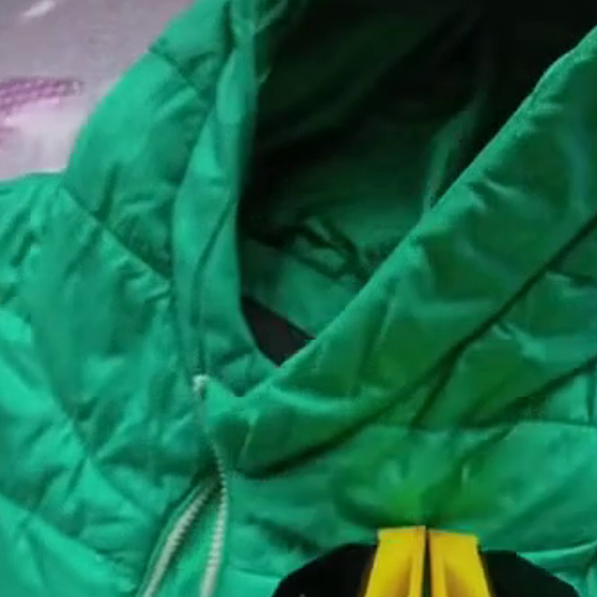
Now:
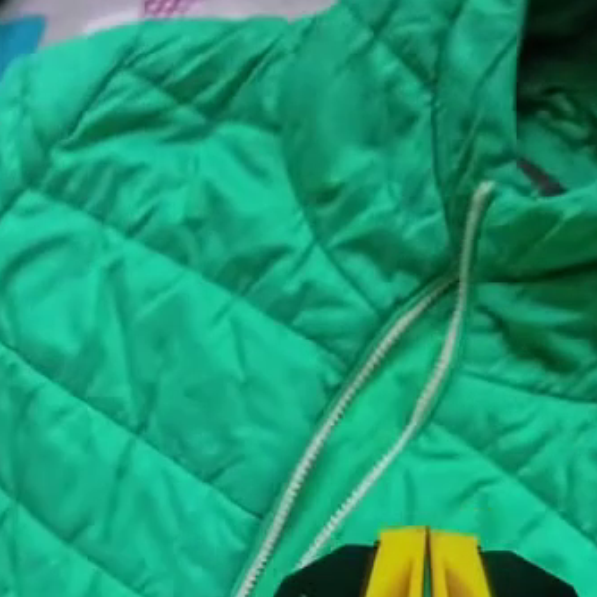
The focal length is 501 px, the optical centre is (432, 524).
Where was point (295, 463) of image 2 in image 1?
out of view
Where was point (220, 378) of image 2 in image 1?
[31, 595]
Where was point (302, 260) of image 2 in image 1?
[76, 477]
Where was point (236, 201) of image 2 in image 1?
[13, 408]
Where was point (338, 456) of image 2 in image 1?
out of view
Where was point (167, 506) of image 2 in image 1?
out of view
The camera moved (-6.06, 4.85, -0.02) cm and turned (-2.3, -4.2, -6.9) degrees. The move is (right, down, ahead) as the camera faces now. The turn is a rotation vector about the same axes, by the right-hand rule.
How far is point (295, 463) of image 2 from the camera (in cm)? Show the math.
Match in image 1: out of view, so can't triangulate
Depth by eye ≈ 15.8 cm
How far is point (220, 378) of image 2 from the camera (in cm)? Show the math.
Match in image 1: (31, 595)
Lens distortion: too large to triangulate
Depth by eye ≈ 14.8 cm
